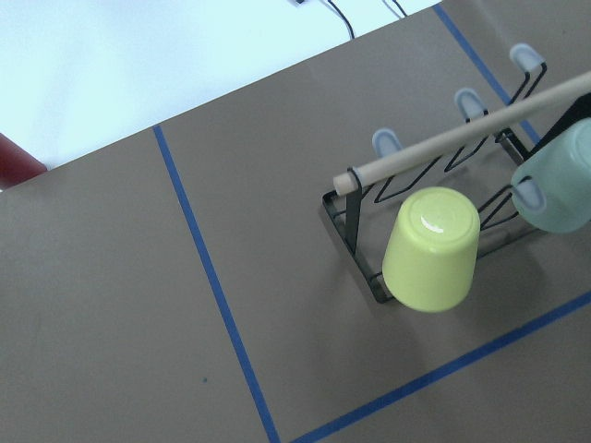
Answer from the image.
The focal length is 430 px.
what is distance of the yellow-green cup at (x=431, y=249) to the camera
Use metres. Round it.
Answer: 0.31 m.
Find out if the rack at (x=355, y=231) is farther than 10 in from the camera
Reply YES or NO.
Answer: YES.
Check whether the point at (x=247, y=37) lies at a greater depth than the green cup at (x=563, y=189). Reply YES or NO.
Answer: YES.
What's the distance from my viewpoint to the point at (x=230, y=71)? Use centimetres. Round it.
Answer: 69 cm.
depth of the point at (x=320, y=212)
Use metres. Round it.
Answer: 0.49 m.
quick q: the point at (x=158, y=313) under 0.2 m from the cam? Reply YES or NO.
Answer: NO.
